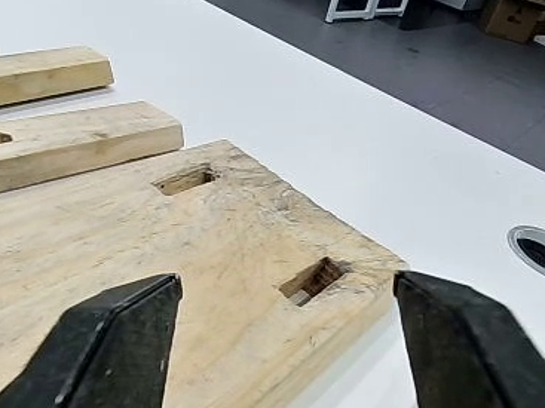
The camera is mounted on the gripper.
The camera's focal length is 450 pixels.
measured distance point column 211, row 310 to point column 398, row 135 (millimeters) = 284
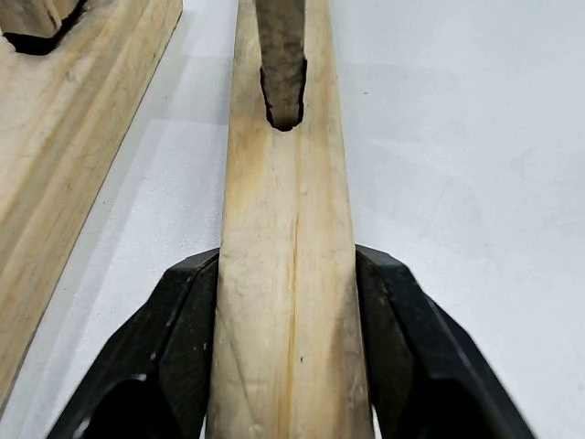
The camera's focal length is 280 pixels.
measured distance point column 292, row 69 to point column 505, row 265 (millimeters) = 104
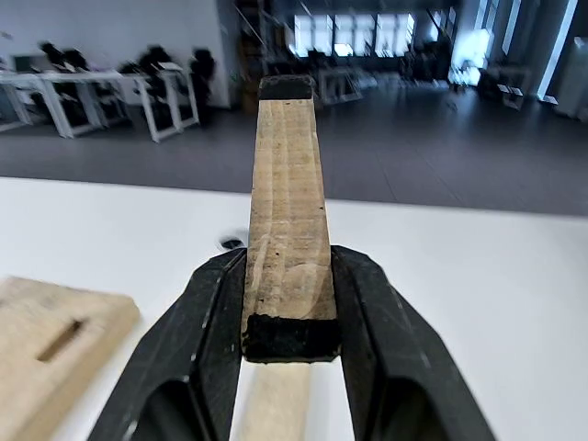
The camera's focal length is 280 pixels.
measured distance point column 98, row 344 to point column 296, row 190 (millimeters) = 195
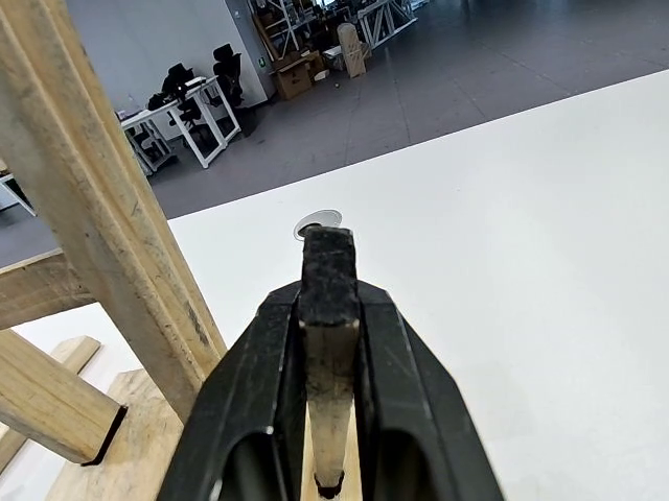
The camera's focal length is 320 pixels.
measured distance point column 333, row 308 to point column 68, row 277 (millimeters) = 99
